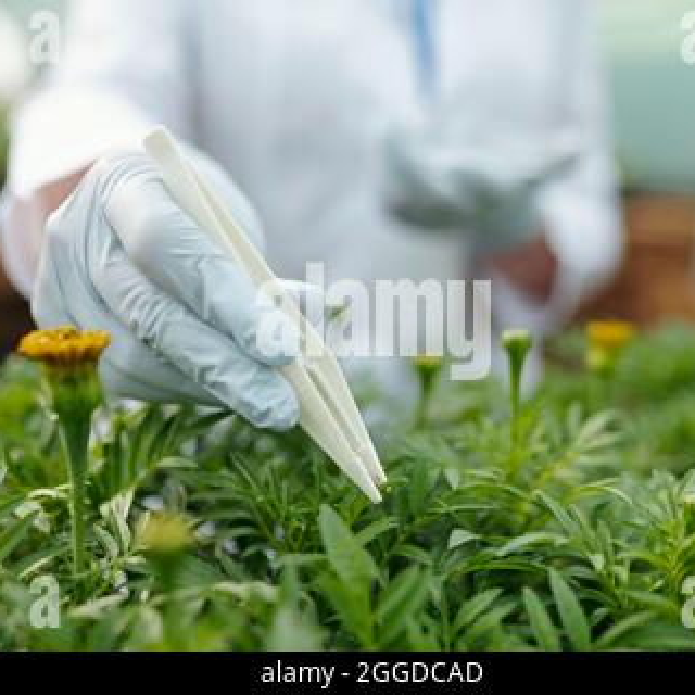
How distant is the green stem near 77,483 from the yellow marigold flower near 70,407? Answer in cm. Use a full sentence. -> Measured point to point, the yellow marigold flower near 70,407 and the green stem near 77,483 are 2.5 centimeters apart.
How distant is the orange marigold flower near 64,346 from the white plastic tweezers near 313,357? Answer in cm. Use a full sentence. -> The distance separating the white plastic tweezers near 313,357 and the orange marigold flower near 64,346 is roughly 9.0 centimeters.
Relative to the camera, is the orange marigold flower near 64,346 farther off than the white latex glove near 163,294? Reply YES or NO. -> NO.
